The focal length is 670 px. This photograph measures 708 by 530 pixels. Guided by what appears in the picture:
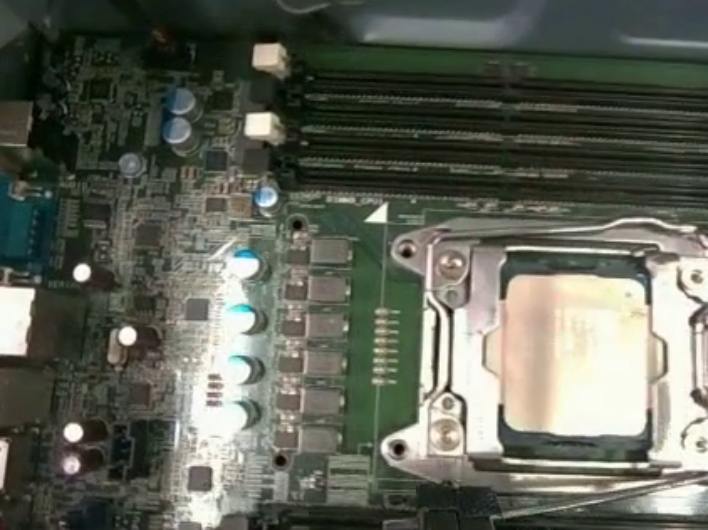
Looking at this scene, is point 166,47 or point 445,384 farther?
point 166,47

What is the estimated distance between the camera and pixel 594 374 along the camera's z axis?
0.581 feet

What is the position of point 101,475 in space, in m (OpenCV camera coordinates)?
(-0.069, 0.058, 0.189)

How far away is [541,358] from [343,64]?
0.347ft

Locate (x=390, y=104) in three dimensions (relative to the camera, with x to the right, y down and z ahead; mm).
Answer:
(11, -48, 199)

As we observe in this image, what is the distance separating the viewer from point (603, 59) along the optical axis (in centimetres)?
19.8

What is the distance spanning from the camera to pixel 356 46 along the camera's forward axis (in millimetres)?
206

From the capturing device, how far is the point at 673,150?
19.1cm

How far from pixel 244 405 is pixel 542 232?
98 millimetres

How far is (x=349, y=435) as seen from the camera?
0.187 m

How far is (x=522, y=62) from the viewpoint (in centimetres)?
19.9

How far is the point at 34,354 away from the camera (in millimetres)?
172

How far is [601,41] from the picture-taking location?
0.193 metres

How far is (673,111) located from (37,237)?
0.192 meters

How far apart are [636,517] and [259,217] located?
0.137 m

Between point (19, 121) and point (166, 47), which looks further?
point (166, 47)

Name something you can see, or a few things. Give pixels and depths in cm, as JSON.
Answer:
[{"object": "motherboard", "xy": [131, 351], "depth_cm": 19.5}, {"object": "cpu", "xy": [574, 358], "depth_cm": 17.8}]
